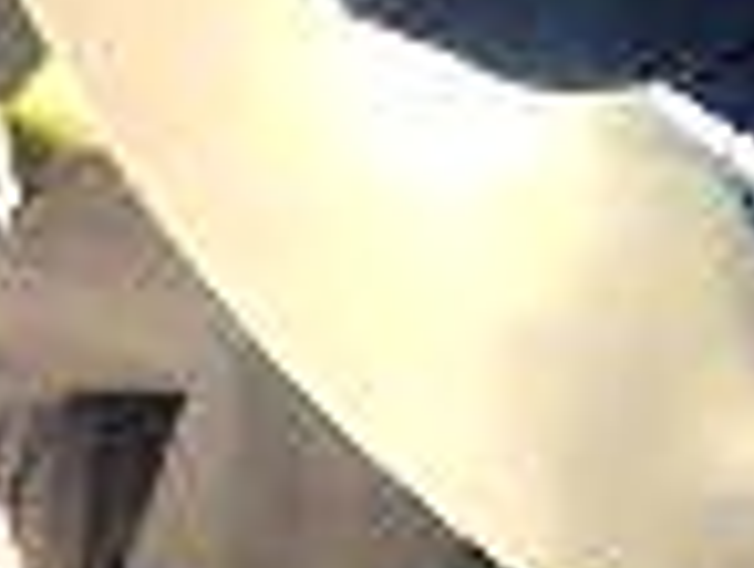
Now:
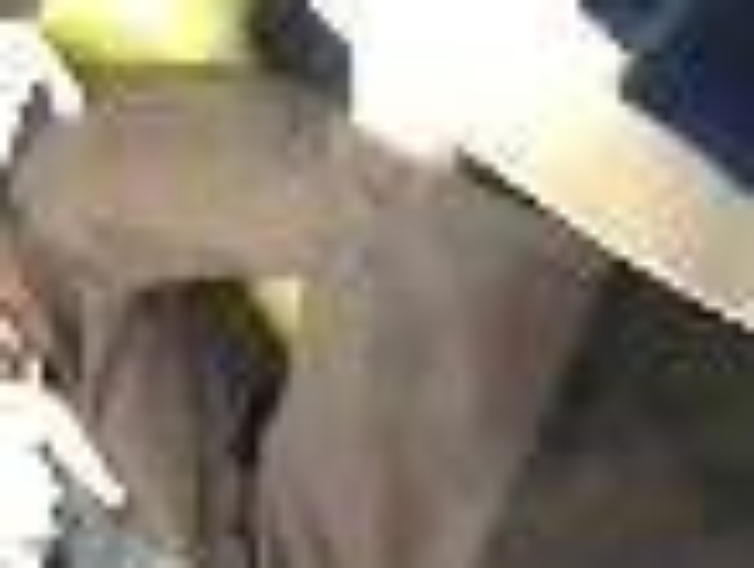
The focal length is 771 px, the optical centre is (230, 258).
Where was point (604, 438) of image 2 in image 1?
hidden
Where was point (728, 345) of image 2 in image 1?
hidden
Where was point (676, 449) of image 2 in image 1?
out of view
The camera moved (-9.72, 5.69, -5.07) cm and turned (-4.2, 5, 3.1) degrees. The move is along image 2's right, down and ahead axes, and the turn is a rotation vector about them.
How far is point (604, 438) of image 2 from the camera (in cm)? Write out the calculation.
Match in image 1: hidden, so can't triangulate
Depth by eye ≈ 111.6 cm
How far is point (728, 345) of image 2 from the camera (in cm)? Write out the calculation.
Match in image 1: hidden, so can't triangulate
Depth by eye ≈ 97.6 cm
